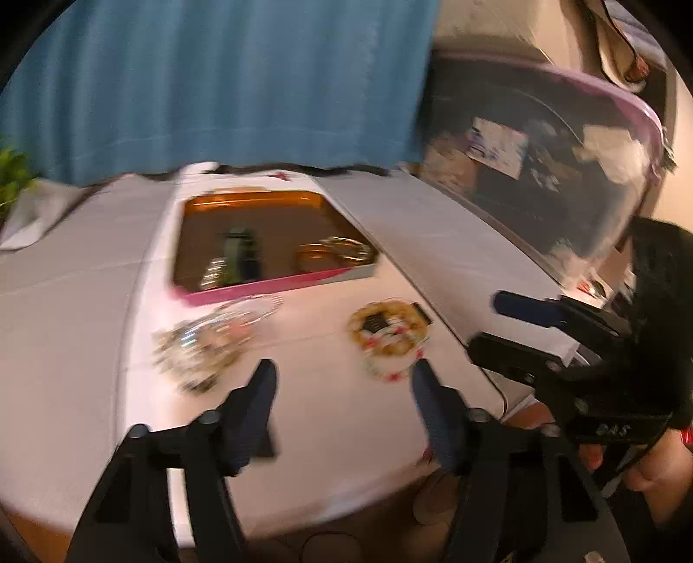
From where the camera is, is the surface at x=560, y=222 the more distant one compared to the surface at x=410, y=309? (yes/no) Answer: yes
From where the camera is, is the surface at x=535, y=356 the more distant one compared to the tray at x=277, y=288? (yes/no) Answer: no
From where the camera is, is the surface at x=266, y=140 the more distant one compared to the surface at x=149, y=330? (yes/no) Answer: yes
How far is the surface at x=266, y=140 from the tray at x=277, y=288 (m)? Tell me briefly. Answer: Looks like 0.439 meters.
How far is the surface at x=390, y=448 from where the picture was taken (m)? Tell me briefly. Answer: Its depth is about 0.166 meters.
